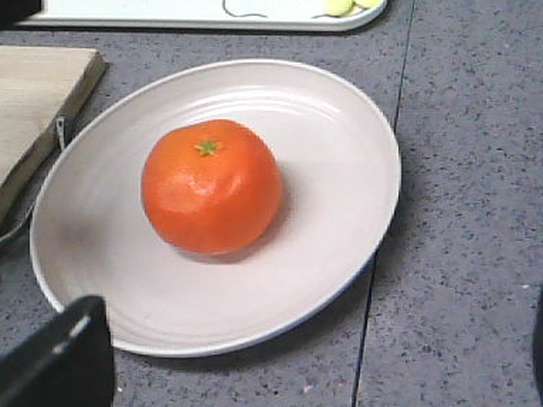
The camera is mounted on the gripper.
how far apart the surface at (x=319, y=159) and the surface at (x=46, y=23)
In millimetres, please.
Answer:
Just about 268 millimeters.
how far apart the surface at (x=532, y=230) and the surface at (x=152, y=238)
In millimetres, please.
Answer:
Just about 201 millimeters.
how far apart the surface at (x=257, y=219) and the surface at (x=369, y=341)
In millimetres, please.
Answer:
Just about 80 millimeters.
camera to the surface at (x=46, y=23) distance pls
In millimetres, please.
Answer:
Looks like 540 millimeters.
Which lies at the greater depth: the surface at (x=369, y=341) or the surface at (x=152, y=238)?
Answer:
That would be the surface at (x=152, y=238).
Estimate the depth separation of the surface at (x=319, y=159) relative to the surface at (x=532, y=230). In millimetres, please.
Answer:
The surface at (x=319, y=159) is farther by 53 millimeters.
240 millimeters — is the surface at (x=43, y=349) closer than that to the camera? (Y/N)
Answer:
Y.
